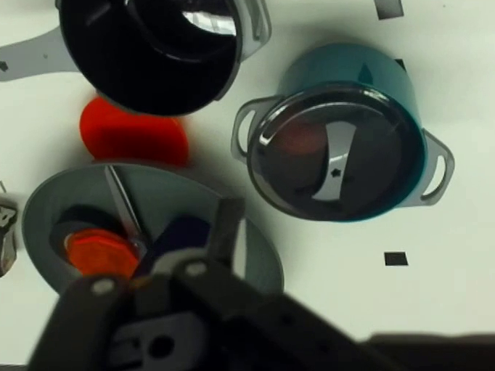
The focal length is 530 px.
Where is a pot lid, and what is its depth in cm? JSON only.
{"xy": [298, 164], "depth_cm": 35.5}
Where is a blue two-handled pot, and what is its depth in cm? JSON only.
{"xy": [349, 67], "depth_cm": 34.2}
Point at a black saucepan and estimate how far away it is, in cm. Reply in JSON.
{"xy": [153, 27], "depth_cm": 39.5}
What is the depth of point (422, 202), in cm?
36.8
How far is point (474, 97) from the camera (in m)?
0.41
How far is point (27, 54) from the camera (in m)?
0.35
